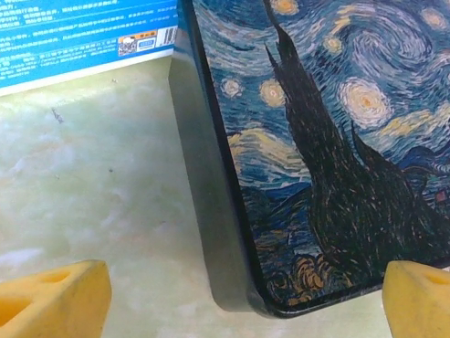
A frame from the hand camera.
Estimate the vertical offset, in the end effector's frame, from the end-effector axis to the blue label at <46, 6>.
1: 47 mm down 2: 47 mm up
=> 2: 47 mm up
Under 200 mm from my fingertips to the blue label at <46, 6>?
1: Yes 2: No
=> 1: Yes
